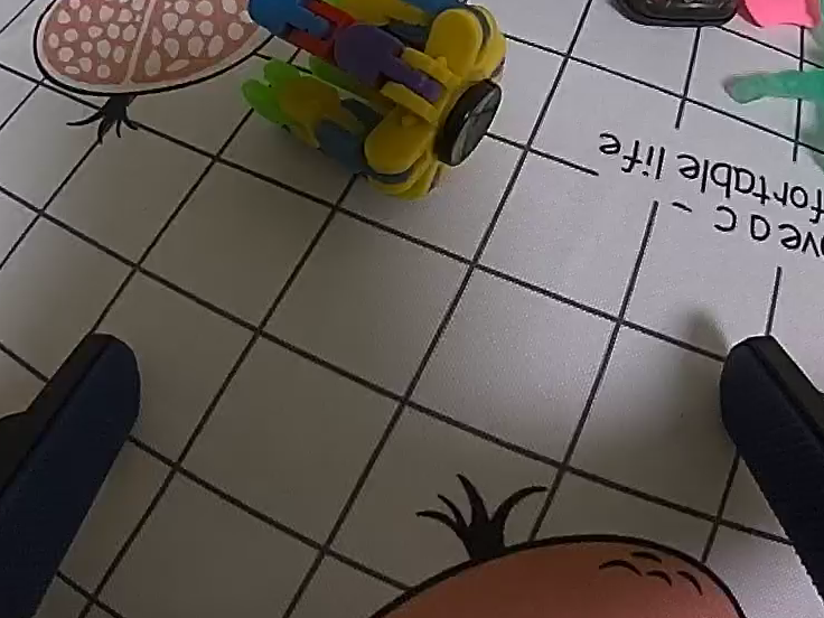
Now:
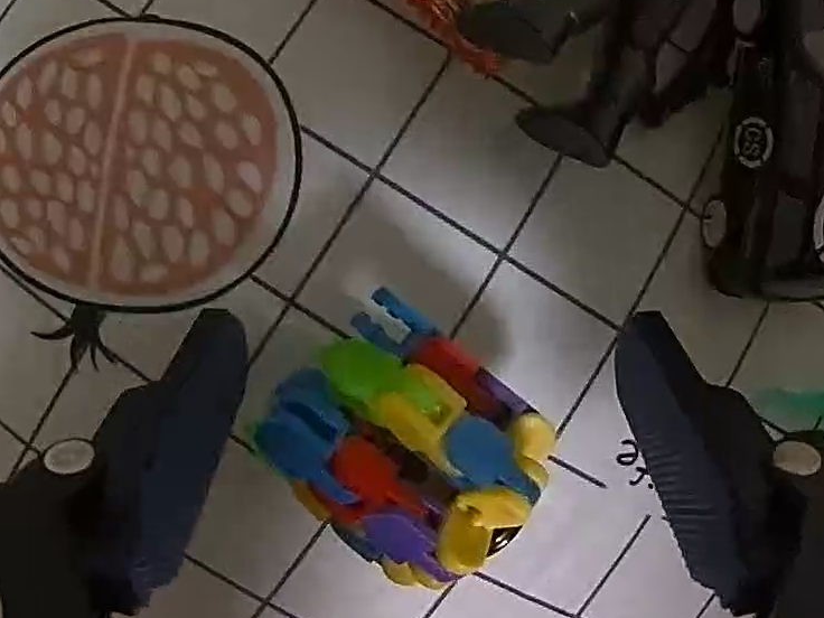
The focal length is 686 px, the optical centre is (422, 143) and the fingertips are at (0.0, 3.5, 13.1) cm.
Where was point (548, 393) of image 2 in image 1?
[515, 103]
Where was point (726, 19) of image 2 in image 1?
out of view
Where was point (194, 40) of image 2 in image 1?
out of view
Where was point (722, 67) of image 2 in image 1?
out of view
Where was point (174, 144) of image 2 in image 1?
out of view
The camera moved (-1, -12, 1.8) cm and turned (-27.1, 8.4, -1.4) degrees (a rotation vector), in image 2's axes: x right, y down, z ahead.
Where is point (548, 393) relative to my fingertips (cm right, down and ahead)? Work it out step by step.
Match in image 1: (515, 103)
Lens distortion: large, but it has little effect on this depth
Corrected for the turn = (515, 103) rotated by (27.1, -8.4, 1.4) degrees = (424, -257)
Disparity in y = -257 - 393 = -650 px
Pixels from centre = -257 - 143 = -400 px
Depth = (focal length · move down - pixels from centre · move ahead) / disparity = (686 · (-12) - (-400) · 1.8) / (-650) = (-8232 - (-720)) / (-650) = -7512 / (-650) = 11.6 cm
Right of the camera ≈ 2.3 cm
Down from the camera ≈ 4.5 cm
Offset = (right, down, depth) - fingertips = (2.3, 4.5, 11.6) - (0.0, 3.5, 13.1) = (2.3, 1.0, -1.5) cm
If I closed now, would that point be between the fingertips? maybe
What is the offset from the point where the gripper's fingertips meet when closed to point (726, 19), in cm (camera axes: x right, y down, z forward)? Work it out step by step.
Match in image 1: out of view, so can't triangulate
Depth ≈ 12.5 cm
Right of the camera ≈ 6.0 cm
Down from the camera ≈ -2.5 cm
Offset = (right, down, depth) - fingertips = (6.0, -2.5, 12.5) - (0.0, 3.5, 13.1) = (6.0, -6.0, -0.6) cm
If I closed now, would that point be between the fingertips? no
